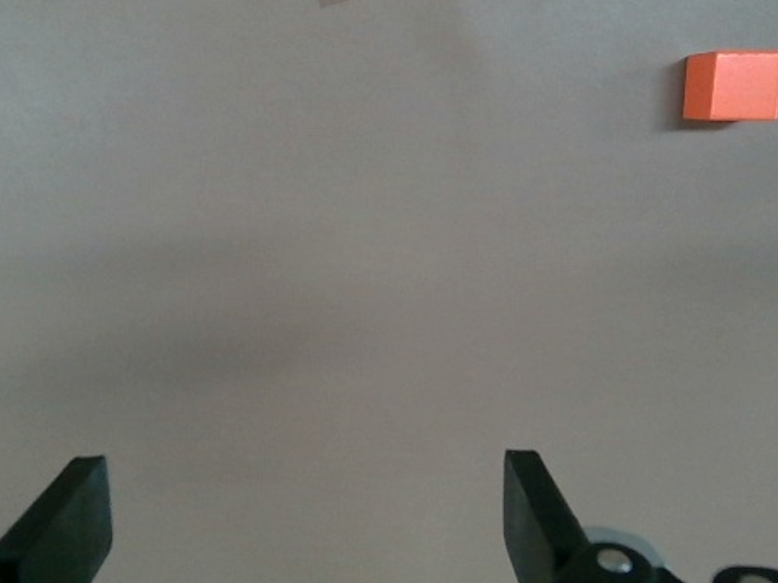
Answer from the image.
[request] The orange cube: left or right of the hand?
[reply] right
[request] Which vertical adjustment, up or down in the camera picture, aims the jaws straight at the orange cube?
[reply] up
[request] How far away along the pointing direction is the orange cube from the gripper fingertips?
[reply] 32.6cm
